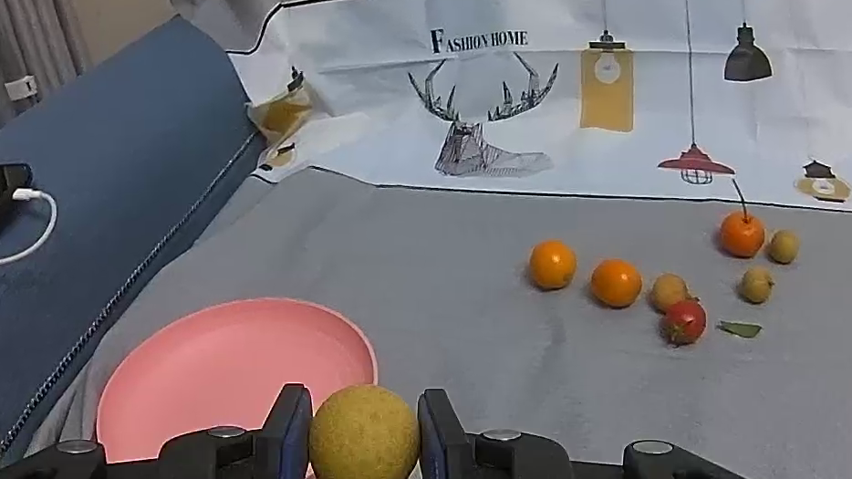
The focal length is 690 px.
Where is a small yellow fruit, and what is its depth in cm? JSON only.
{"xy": [362, 443], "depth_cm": 12.0}
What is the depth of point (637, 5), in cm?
70.5
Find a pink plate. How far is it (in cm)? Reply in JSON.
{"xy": [209, 352], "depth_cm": 51.9}
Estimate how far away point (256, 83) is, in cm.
77.5
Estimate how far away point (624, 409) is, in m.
0.418
